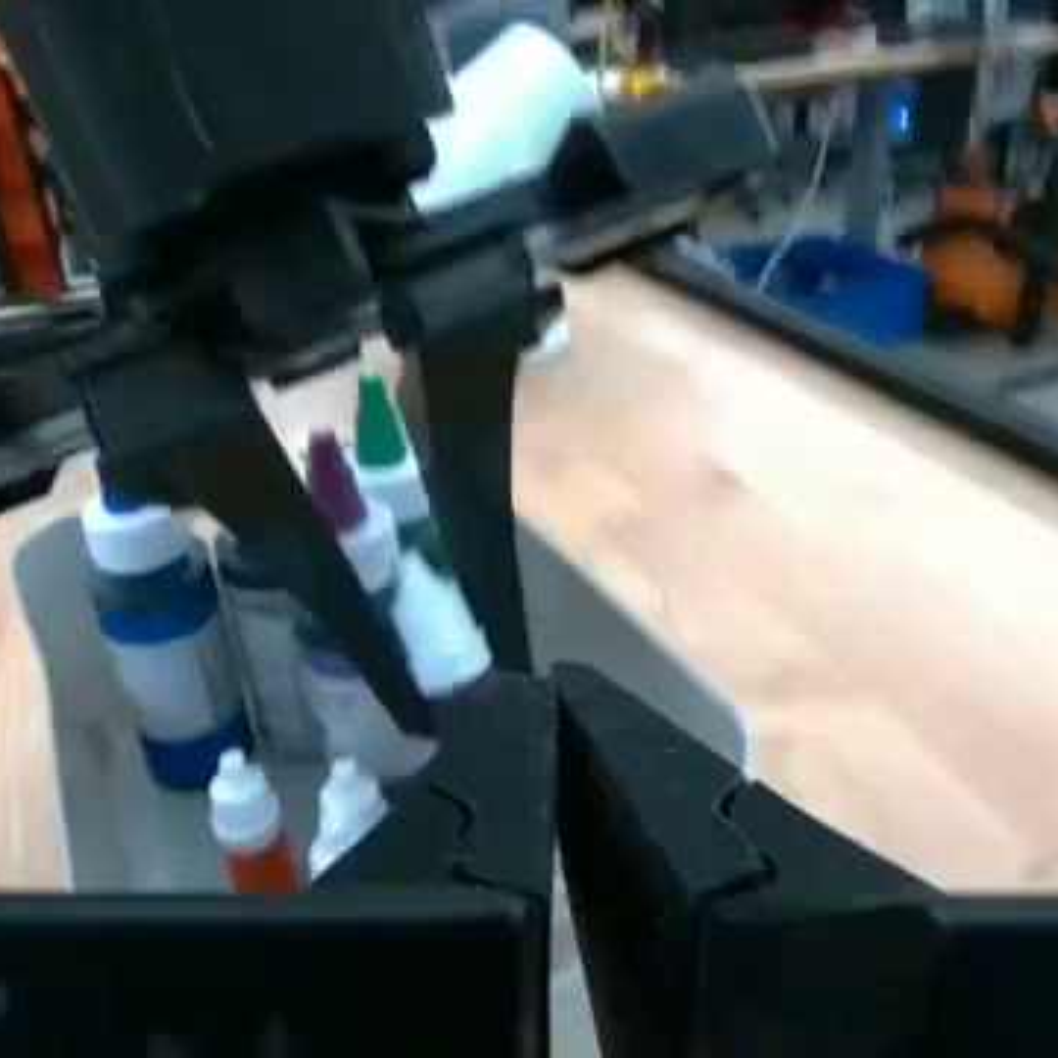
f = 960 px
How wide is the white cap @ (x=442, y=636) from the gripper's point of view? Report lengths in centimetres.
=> about 1.4 centimetres
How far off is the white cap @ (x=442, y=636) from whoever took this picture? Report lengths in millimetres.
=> about 187 millimetres
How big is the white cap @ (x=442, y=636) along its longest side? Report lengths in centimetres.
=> about 2.8 centimetres
